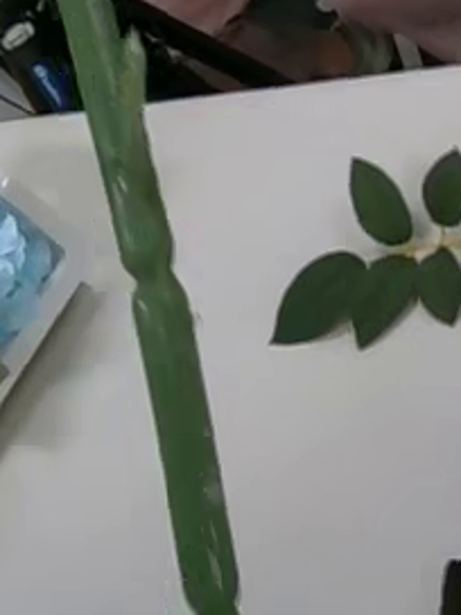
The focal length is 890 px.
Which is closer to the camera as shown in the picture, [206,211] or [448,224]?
[448,224]

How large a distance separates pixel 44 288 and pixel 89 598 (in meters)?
0.225

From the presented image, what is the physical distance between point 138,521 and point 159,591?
0.049m

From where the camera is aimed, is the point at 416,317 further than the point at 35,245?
No

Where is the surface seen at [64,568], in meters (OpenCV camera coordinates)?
(-0.102, 0.156, 0.566)

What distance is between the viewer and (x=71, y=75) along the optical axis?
1.058 m

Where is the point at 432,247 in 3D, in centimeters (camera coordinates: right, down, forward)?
(11.4, -3.5, 51.7)

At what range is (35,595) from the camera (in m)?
0.570

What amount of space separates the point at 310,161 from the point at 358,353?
17.0 centimetres

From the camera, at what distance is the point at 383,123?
0.602 metres

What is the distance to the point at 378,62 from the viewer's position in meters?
1.549

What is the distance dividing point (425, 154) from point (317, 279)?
0.107 metres

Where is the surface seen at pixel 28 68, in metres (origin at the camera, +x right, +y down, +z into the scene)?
(-0.250, -0.293, 1.057)

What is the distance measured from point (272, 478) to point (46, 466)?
0.190m

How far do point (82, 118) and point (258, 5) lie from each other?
2.395ft

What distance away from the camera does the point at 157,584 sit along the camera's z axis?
0.518 meters

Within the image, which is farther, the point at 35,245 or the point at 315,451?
the point at 35,245

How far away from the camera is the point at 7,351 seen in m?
0.658

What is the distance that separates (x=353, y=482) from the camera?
476 mm

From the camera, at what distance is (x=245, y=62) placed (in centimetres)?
121.3

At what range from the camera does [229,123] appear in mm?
713
